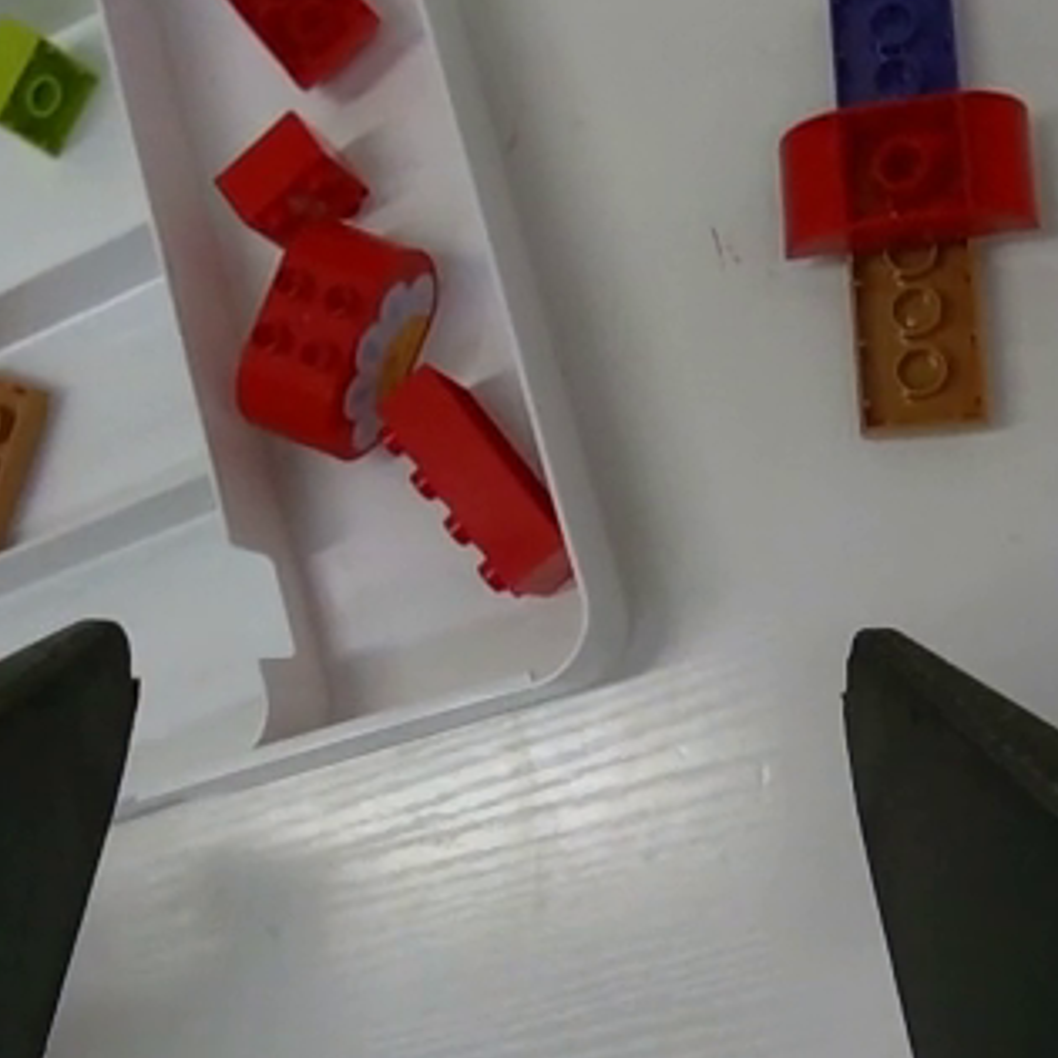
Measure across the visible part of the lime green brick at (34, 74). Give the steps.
True size ≈ 2.9 cm
Opposite edges: (6, 125), (50, 46)
Size in pixels = sqrt((50 - 6)^2 + (125 - 46)^2) = 90 px
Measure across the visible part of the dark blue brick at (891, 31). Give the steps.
True size ≈ 3.0 cm
Opposite edges: (834, 38), (951, 25)
Size in pixels = sqrt((951 - 834)^2 + (38 - 25)^2) = 118 px
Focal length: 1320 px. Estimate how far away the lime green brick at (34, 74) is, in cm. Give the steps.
Depth = focal length * true size / size in pixels = 1320 * 2.9 / 90 = 42.5 cm
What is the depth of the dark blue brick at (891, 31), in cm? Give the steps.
Depth = focal length * true size / size in pixels = 1320 * 3.0 / 118 = 33.6 cm
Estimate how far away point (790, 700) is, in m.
0.342
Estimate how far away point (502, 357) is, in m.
0.381
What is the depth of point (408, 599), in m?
0.377
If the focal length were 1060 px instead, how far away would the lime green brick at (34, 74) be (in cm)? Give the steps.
Depth = focal length * true size / size in pixels = 1060 * 2.9 / 90 = 34.2 cm
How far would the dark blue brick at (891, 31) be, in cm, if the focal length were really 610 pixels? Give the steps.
Depth = focal length * true size / size in pixels = 610 * 3.0 / 118 = 15.5 cm
